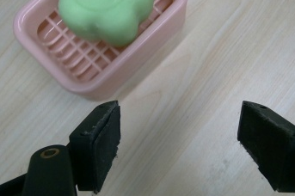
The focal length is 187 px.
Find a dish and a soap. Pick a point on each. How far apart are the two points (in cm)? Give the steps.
Dish: at (97, 80), depth ~ 13.2 cm
Soap: at (106, 17), depth ~ 11.7 cm
Difference in the image plane ~ 3.9 cm
Depth difference = 13.2 - 11.7 = 1.5 cm
Total distance = sqrt(difference in the image plane**2 + depth difference**2) = sqrt(3.9**2 + 1.5**2) = 4.2 cm
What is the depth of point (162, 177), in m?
0.158
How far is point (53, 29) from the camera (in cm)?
15.2
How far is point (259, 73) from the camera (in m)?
0.168
